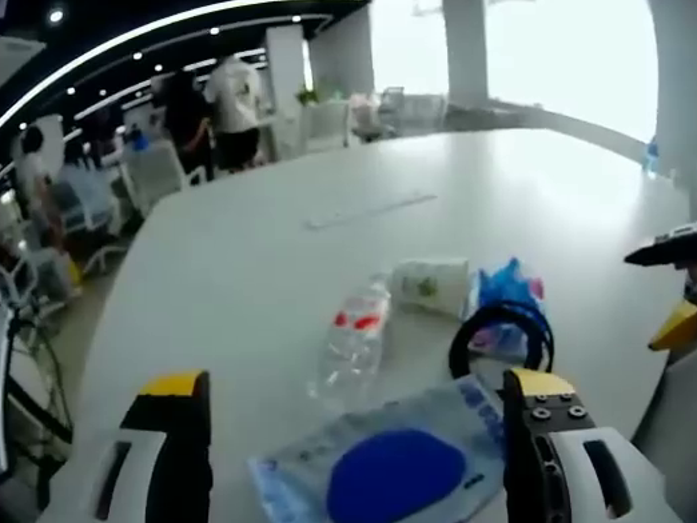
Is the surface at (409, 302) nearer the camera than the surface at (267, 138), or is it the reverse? The surface at (409, 302), it seems.
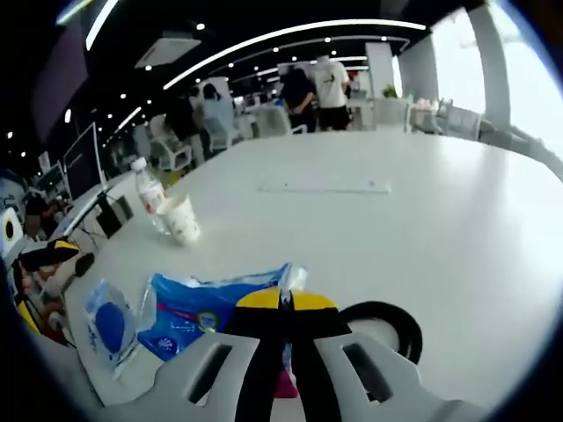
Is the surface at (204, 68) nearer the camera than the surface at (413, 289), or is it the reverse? The surface at (413, 289), it seems.
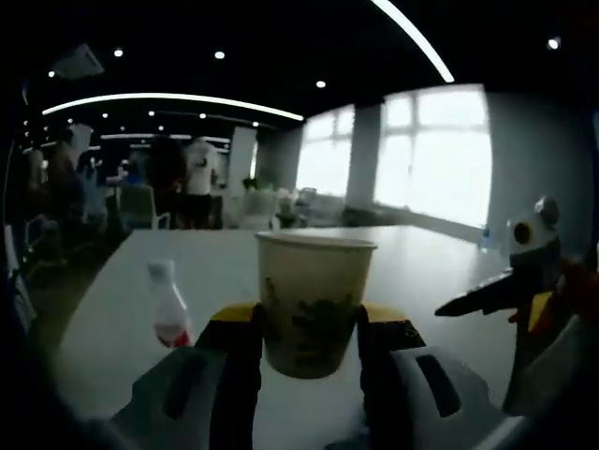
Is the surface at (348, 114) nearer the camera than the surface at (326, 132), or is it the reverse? The surface at (348, 114), it seems.
